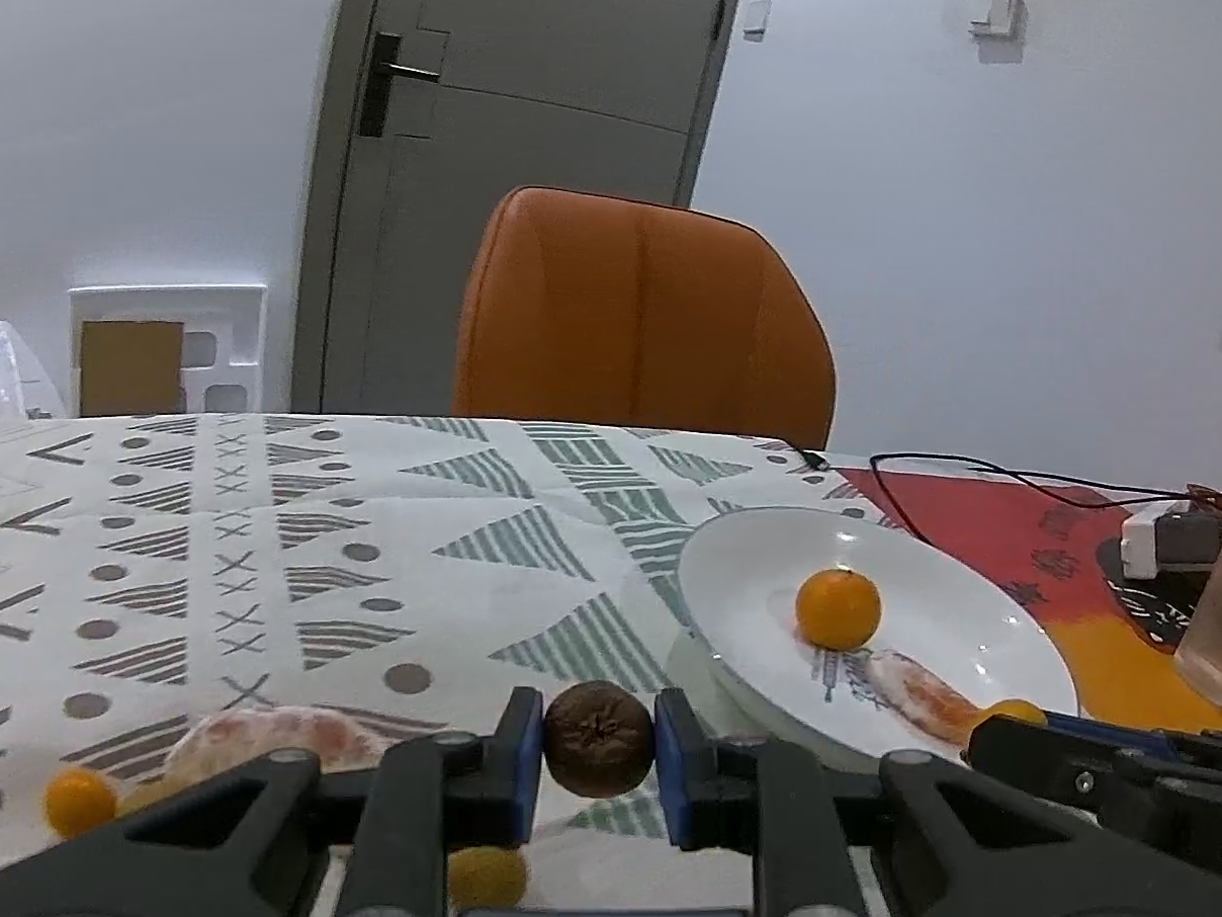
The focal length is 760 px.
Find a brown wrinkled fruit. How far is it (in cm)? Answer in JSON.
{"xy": [597, 730], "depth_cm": 13.1}
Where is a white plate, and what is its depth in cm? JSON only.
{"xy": [743, 566], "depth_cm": 37.7}
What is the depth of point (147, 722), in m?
0.224
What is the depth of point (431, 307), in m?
1.632
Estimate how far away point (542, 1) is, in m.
1.351
